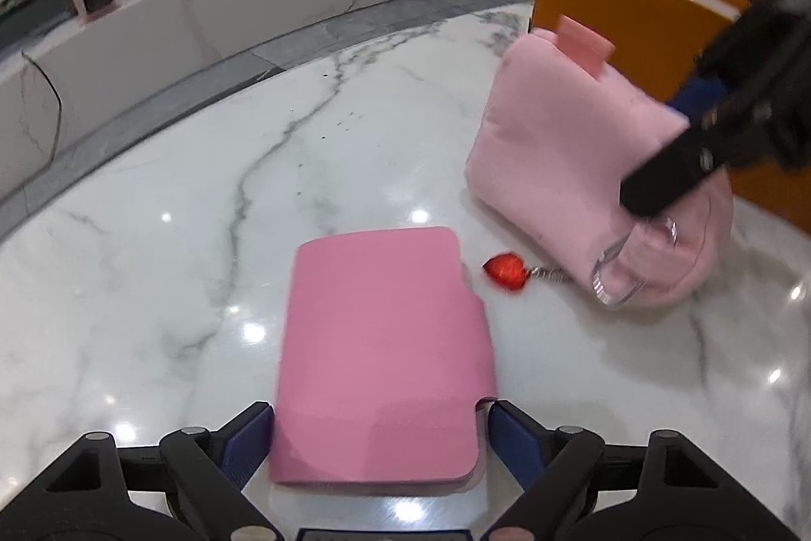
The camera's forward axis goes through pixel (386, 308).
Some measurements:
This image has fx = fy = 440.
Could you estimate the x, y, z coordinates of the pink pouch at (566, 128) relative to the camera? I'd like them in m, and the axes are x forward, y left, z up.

[0.147, -0.068, 0.068]

